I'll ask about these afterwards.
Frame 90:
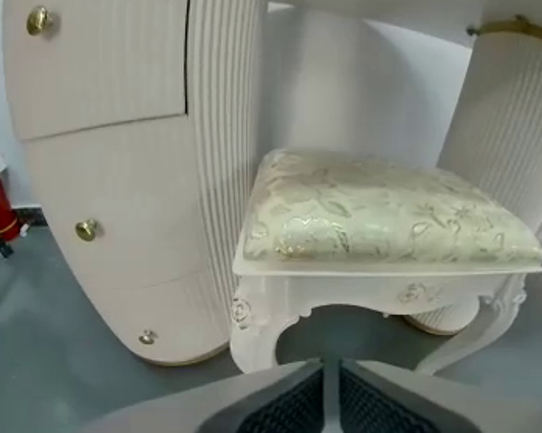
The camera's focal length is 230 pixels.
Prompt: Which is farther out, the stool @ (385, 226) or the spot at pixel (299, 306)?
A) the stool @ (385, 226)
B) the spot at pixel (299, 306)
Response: B) the spot at pixel (299, 306)

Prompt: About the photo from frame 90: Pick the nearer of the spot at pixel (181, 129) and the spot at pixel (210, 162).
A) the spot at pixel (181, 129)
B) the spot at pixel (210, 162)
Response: A) the spot at pixel (181, 129)

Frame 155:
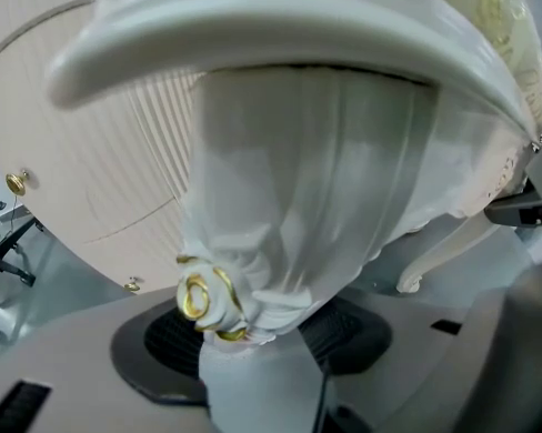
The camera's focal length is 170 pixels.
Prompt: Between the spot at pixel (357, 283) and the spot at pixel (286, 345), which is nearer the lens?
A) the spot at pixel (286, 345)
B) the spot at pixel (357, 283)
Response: A) the spot at pixel (286, 345)

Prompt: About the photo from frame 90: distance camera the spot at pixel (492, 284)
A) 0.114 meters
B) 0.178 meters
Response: B) 0.178 meters

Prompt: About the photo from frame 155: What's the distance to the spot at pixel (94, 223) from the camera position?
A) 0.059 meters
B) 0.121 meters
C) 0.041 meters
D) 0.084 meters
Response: B) 0.121 meters

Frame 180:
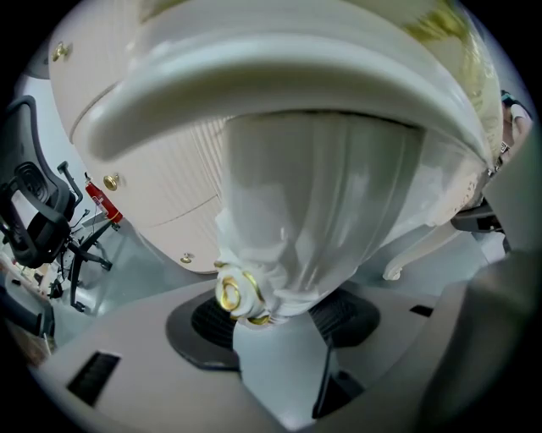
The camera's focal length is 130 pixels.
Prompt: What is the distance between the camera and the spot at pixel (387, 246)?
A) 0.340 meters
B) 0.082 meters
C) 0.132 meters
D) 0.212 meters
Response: A) 0.340 meters

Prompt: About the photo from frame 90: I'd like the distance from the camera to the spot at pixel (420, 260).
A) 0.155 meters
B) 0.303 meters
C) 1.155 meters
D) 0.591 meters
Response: A) 0.155 meters

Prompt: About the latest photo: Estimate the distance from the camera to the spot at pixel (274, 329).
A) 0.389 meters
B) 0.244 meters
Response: B) 0.244 meters

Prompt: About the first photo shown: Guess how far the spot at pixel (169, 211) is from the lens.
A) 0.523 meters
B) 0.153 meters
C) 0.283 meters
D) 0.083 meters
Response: C) 0.283 meters

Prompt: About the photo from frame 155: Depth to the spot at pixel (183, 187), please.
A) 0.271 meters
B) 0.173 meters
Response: B) 0.173 meters

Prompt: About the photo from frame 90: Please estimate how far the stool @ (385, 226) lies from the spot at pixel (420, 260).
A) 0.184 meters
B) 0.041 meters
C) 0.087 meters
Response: B) 0.041 meters

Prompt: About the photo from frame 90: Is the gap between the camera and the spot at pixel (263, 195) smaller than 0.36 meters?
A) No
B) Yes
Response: B) Yes

